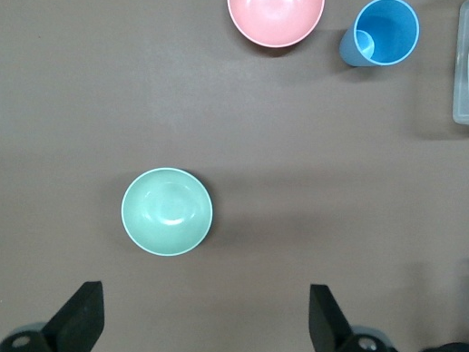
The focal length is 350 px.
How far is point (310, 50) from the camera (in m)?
0.541
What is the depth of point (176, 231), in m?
0.559
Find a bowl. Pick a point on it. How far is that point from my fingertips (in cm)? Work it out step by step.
Where the fingertips would meet: pixel (209, 291), depth ≈ 16.4 cm
Bowl: pixel (167, 205), depth ≈ 56.7 cm
Forward = object depth − fingertip depth = 56.7 − 16.4 = 40.3 cm
Right of the fingertips ≈ -9.5 cm
Down from the fingertips ≈ 0.7 cm
Straight-line distance = √(forward² + right² + down²) = √(40.3² + (-9.5)² + 0.7²) = 41.4 cm
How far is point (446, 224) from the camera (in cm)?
57.8
